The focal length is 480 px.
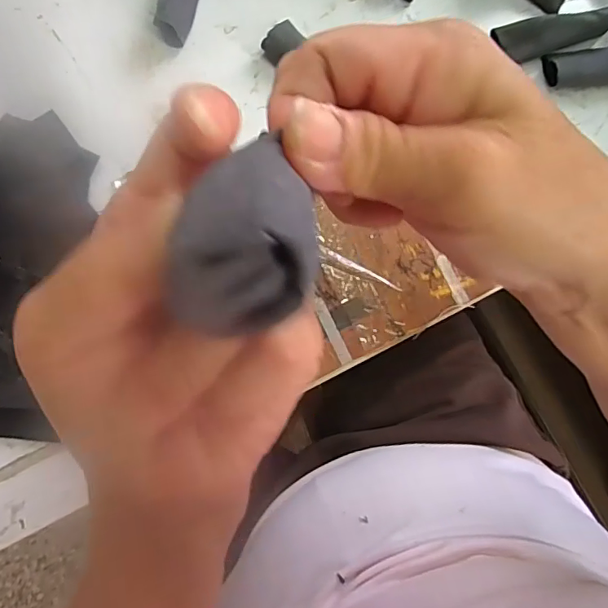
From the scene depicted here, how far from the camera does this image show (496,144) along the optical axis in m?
0.115

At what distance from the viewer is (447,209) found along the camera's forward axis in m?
0.121

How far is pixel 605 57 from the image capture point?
1.360 ft

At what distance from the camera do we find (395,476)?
367 millimetres

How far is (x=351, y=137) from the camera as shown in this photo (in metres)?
0.119

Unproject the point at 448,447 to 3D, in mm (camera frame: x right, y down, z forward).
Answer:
(110, 109, 395)

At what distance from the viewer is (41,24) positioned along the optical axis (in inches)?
15.19

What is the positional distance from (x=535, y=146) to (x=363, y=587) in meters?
0.274

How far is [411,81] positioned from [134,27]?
0.384 m

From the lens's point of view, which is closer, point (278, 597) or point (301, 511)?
point (278, 597)

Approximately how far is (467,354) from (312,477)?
17.4 cm

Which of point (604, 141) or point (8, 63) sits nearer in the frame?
point (8, 63)

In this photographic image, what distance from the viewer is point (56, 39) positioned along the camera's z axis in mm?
388

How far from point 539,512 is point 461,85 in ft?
1.063

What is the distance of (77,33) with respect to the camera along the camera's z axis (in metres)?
0.390

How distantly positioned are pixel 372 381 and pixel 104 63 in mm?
381

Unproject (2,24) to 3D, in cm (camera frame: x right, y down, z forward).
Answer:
(-27.0, -24.9, 37.9)

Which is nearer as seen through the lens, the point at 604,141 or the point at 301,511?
the point at 301,511

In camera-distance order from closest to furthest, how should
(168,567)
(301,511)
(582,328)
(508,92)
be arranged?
(508,92) < (168,567) < (582,328) < (301,511)

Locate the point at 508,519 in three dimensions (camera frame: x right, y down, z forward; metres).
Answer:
(0.130, 0.135, 0.335)

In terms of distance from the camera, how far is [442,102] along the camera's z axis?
0.120m

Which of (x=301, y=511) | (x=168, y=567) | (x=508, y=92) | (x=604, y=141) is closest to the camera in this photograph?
(x=508, y=92)

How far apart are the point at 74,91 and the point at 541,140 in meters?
0.399
